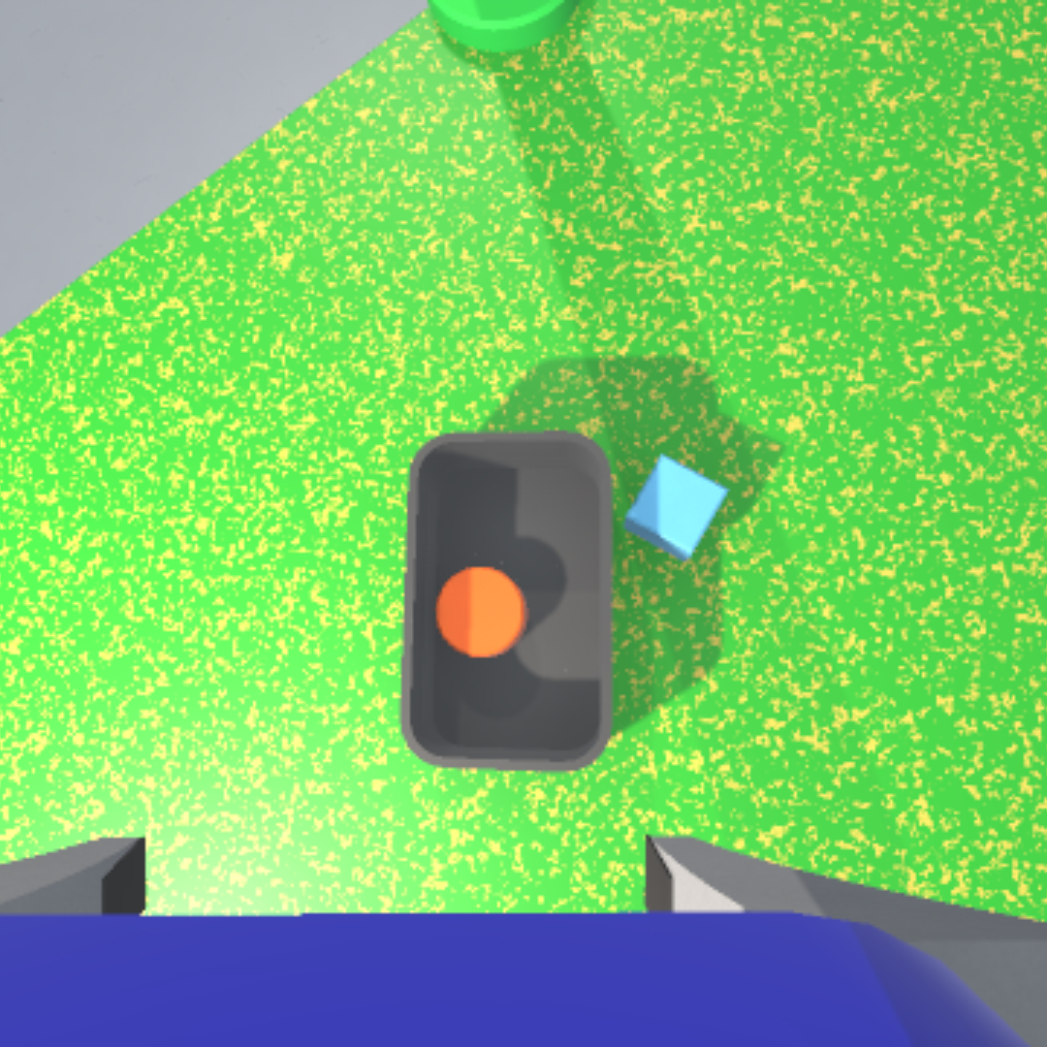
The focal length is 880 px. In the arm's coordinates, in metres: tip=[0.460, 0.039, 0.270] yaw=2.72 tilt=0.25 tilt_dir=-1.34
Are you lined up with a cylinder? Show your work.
Cylinder: pixel (481, 612)
Going straight down, the gripper lands at: (526, 740)
Error right in the image ≈ -0.019 m
Error up in the image ≈ 0.059 m
Image right, in the arm's axes = (cos(yaw), sin(yaw)) = (cos(2.72), sin(2.72)) = (-0.912, 0.409)
Image up, in the arm's axes = (-sin(yaw), cos(yaw)) = (-0.409, -0.912)
Move = error right · image right + error up · image up = -0.019 · (-0.912, 0.409) + 0.059 · (-0.409, -0.912) = (-0.007, -0.062) m
Goal = tip + move = (0.460, 0.039) + (-0.007, -0.062) = (0.453, -0.023) m
Length of the move = √((-0.007)² + (-0.062)²) = 0.062 m
Lined up (within 0.02 m)? 0.062 ≥ 0.02, so no
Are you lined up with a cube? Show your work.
Cube: pixel (676, 507)
Going straight down, the gripper lands at: (526, 740)
Error right in the image ≈ 0.069 m
Error up in the image ≈ 0.105 m
Image right, in the arm's axes = (cos(yaw), sin(yaw)) = (cos(2.72), sin(2.72)) = (-0.912, 0.409)
Image up, in the arm's axes = (-sin(yaw), cos(yaw)) = (-0.409, -0.912)
Move = error right · image right + error up · image up = 0.069 · (-0.912, 0.409) + 0.105 · (-0.409, -0.912) = (-0.106, -0.068) m
Goal = tip + move = (0.460, 0.039) + (-0.106, -0.068) = (0.354, -0.029) m
Length of the move = √((-0.106)² + (-0.068)²) = 0.126 m
Lined up (within 0.02 m)? 0.126 ≥ 0.02, so no
